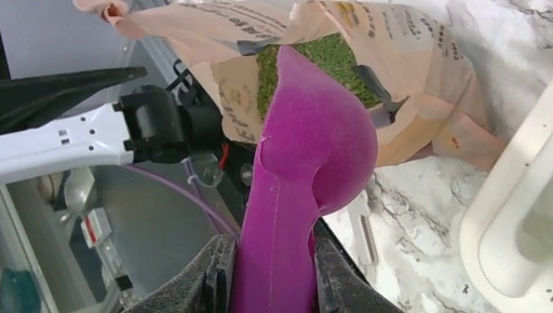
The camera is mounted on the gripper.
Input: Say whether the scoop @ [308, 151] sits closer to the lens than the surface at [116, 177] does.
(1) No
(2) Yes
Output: 2
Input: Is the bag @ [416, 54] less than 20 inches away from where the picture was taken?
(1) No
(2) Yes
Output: 2
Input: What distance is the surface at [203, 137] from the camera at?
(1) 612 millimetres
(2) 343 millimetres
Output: 1
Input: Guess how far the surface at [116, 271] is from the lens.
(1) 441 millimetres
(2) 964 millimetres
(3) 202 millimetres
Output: 2
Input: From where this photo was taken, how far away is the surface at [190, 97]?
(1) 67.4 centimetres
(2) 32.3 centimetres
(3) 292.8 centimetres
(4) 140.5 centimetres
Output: 1
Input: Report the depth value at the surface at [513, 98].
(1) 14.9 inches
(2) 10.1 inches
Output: 1
